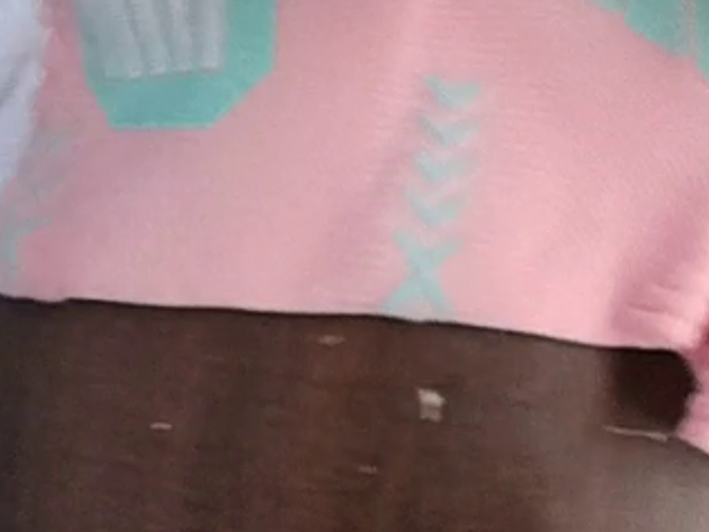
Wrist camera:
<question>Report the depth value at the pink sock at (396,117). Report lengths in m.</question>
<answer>Its depth is about 0.149 meters.</answer>
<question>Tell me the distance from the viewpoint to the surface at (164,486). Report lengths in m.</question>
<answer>That's 0.149 meters.</answer>
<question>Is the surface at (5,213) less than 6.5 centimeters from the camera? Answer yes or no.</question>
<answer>no</answer>
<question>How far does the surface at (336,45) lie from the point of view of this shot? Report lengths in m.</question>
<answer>Its depth is about 0.153 meters.</answer>
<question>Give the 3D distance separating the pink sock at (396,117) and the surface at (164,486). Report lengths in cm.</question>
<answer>The distance is about 8.9 centimeters.</answer>
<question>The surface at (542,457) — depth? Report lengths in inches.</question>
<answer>Estimated at 5.5 inches.</answer>
